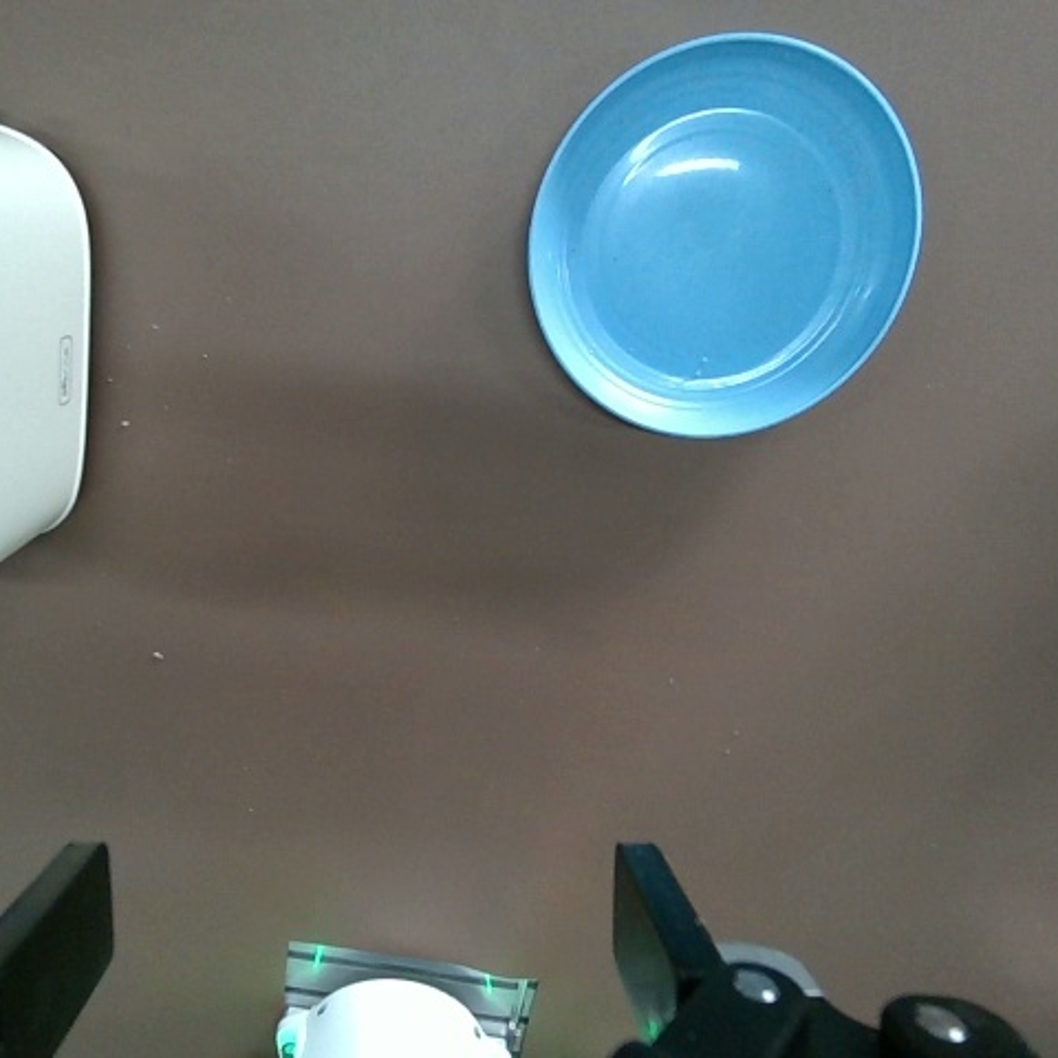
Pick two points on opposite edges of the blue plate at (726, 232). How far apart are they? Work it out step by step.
Actual span ≈ 19.9 cm
Edge pixels: (527, 235), (922, 235)
Span in pixels = 922 - 527 = 395 px
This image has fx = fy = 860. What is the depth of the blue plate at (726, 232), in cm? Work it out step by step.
Distance from the camera = focal length · actual span / span in pixels = 860 · 19.9 / 395 = 43.3 cm
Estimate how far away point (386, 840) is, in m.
0.620
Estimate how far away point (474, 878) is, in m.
0.628
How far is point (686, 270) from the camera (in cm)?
46.2
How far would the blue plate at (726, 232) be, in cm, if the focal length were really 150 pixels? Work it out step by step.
Distance from the camera = focal length · actual span / span in pixels = 150 · 19.9 / 395 = 7.6 cm
